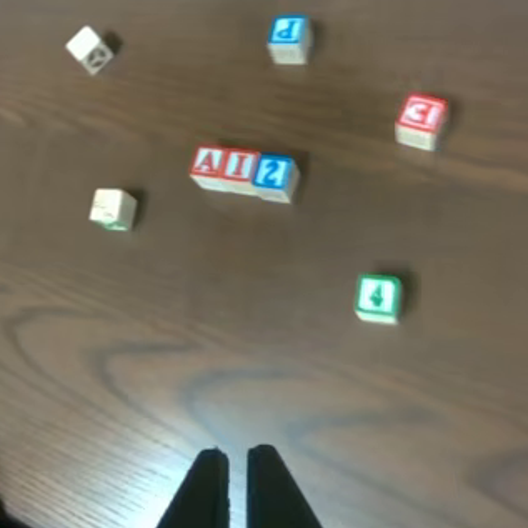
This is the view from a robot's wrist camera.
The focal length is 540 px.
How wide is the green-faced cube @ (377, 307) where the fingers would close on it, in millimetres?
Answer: It measures about 31 mm.
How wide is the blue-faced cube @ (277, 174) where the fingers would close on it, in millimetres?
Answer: It measures about 39 mm.
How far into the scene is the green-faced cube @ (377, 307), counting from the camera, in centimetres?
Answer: 40.0 cm from the camera.
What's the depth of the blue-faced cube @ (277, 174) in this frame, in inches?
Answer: 17.8 in, roughly.
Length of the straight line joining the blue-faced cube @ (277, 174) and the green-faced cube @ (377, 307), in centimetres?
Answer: I'd say 14.0 cm.
